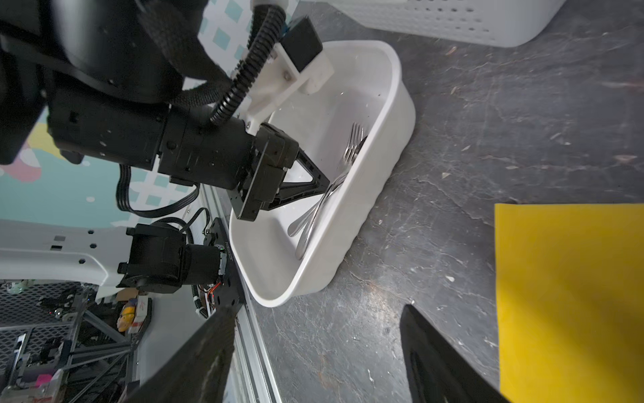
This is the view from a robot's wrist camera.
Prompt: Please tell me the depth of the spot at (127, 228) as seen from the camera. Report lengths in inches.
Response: 12.3 in

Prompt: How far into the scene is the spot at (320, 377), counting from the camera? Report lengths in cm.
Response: 23.0 cm

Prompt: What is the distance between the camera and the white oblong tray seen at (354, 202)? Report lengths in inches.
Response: 7.6 in

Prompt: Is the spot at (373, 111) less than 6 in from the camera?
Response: no

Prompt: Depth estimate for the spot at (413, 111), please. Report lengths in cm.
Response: 20.3 cm

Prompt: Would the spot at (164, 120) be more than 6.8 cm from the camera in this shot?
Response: yes

